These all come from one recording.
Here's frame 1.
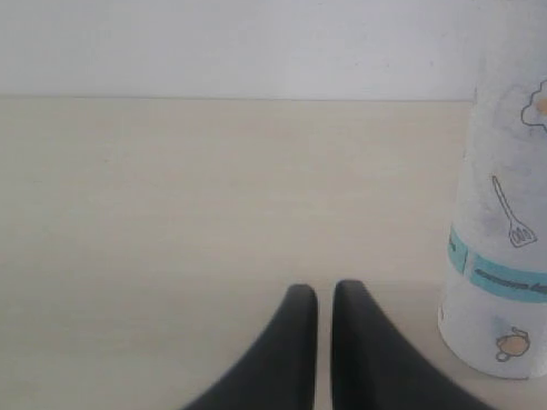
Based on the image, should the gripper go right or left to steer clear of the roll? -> left
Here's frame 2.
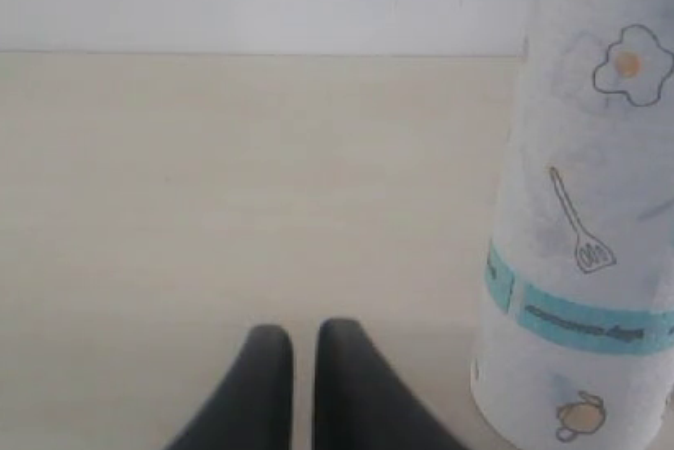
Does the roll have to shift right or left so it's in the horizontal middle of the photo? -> left
